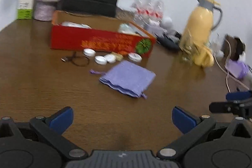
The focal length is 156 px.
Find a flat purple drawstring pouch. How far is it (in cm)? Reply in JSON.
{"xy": [127, 79], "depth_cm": 34.9}
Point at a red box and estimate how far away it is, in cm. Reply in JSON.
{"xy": [101, 40], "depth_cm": 43.7}
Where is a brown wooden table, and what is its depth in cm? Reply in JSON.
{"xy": [20, 88], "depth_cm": 23.5}
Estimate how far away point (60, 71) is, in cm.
32.0
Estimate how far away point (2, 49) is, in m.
0.32
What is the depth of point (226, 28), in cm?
112.9
